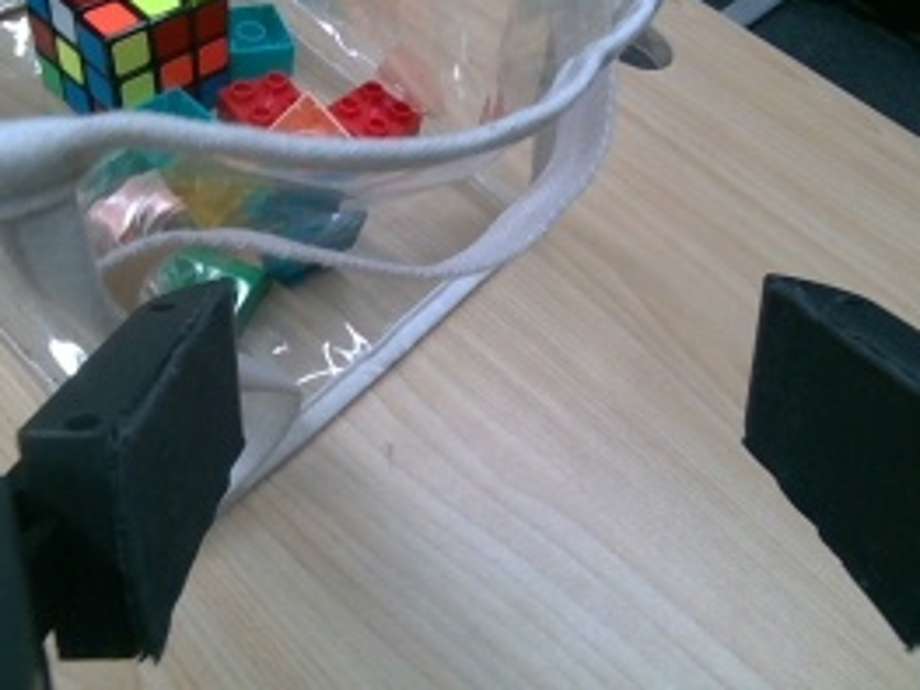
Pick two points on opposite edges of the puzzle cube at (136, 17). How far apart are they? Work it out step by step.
Actual span ≈ 7.8 cm
Opposite edges: (31, 33), (225, 5)
Span in pixels = √((225 - 31)² + (33 - 5)²) = 196 px
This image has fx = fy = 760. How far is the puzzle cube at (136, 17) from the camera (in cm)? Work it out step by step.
Distance = focal length · actual span / span in pixels = 760 · 7.8 / 196 = 30.2 cm
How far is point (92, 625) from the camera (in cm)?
6.8
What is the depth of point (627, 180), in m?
0.373
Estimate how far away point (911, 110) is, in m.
1.711
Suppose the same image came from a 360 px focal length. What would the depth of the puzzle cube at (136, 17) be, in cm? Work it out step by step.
Distance = focal length · actual span / span in pixels = 360 · 7.8 / 196 = 14.3 cm
